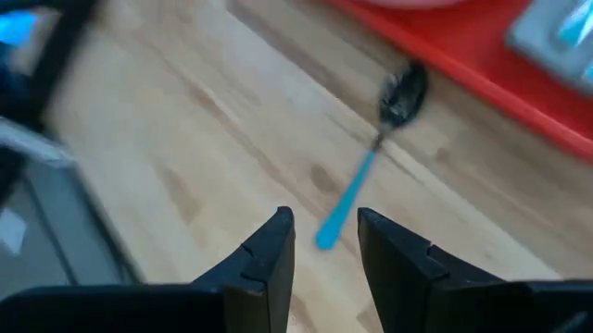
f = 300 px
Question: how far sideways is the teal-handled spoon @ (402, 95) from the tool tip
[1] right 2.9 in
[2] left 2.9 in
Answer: 1

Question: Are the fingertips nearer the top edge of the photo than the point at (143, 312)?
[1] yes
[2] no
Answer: 1

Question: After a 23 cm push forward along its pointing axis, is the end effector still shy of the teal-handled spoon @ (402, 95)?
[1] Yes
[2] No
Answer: 2

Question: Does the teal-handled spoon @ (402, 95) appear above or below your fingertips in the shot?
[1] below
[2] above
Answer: 2

